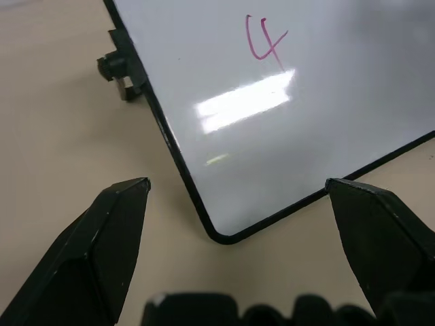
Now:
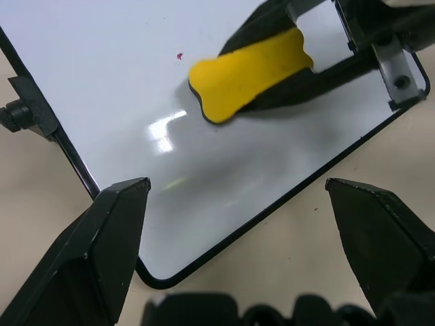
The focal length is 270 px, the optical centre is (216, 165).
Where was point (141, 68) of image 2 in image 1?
[226, 31]
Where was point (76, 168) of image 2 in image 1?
[159, 122]
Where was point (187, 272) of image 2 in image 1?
[248, 233]
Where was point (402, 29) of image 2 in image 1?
out of view
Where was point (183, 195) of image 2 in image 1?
[253, 159]
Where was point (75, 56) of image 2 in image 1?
[167, 13]
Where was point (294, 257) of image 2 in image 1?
hidden
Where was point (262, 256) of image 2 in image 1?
[321, 230]
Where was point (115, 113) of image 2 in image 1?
[198, 72]
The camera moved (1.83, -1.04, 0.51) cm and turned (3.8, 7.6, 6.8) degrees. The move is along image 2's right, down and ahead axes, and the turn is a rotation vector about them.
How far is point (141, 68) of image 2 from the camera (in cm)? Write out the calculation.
Match in image 1: (226, 31)
Lens distortion: small
Without the rotation = (226, 31) rotated by (-3.8, -7.6, -6.8) degrees = (176, 54)
Parallax in x = 176 - 141 = 35 px
Pixels from centre = 176 - 216 = -40 px
Depth = (focal length · move right - pixels from centre · move ahead) / parallax = (270 · 1.83 - (-40) · 0.51) / 35 = (494.1 - (-20.4)) / 35 = 514.5 / 35 = 14.7 cm
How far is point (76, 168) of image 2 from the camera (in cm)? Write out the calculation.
Match in image 1: (159, 122)
Lens distortion: small
Without the rotation = (159, 122) rotated by (-3.8, -7.6, -6.8) degrees = (117, 148)
Parallax in x = 117 - 76 = 41 px
Pixels from centre = 117 - 216 = -99 px
Depth = (focal length · move right - pixels from centre · move ahead) / parallax = (270 · 1.83 - (-99) · 0.51) / 41 = (494.1 - (-50.49)) / 41 = 544.59 / 41 = 13.3 cm
